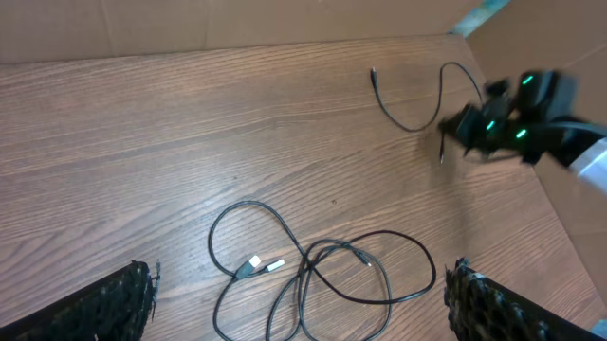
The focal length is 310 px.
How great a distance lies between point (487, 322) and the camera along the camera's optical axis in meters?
0.079

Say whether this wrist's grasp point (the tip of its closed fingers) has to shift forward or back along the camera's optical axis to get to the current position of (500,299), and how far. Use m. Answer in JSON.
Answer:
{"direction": "back", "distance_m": 0.022}

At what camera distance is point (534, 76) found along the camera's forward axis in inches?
18.20

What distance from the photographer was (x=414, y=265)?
58.0cm

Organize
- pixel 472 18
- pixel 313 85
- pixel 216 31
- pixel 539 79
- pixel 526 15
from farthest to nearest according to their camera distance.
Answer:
pixel 472 18, pixel 526 15, pixel 313 85, pixel 216 31, pixel 539 79

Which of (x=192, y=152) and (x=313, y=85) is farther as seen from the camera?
(x=313, y=85)

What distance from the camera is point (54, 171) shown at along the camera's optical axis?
0.411 m

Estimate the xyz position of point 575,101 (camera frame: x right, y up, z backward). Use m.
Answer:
(0.620, 0.159, -0.699)

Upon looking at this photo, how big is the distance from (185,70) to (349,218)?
386 mm

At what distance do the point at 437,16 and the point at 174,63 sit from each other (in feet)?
2.033

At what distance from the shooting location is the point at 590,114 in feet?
2.239

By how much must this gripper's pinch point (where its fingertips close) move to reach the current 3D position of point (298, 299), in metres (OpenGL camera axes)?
(-0.009, -0.167, -0.384)

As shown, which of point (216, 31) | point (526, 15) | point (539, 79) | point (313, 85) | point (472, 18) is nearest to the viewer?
point (539, 79)

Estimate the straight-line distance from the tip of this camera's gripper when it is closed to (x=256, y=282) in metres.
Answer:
0.400

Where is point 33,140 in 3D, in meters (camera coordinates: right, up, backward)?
(-0.368, 0.041, -0.413)

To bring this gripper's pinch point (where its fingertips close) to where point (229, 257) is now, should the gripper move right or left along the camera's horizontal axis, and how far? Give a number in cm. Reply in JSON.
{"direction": "left", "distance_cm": 11.1}

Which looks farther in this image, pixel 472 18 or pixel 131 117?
pixel 472 18

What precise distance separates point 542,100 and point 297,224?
1.371 ft

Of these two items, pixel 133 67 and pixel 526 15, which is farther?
pixel 526 15

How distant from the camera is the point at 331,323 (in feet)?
1.601

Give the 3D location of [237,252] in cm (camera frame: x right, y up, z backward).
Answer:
(-10.2, -12.4, -46.8)

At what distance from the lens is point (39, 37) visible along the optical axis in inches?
16.25

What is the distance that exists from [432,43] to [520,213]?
0.484 m

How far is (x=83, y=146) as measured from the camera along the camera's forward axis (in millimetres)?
434

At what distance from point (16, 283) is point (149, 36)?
377 mm

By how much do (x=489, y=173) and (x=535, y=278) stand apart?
0.833 feet

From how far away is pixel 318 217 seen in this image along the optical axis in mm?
536
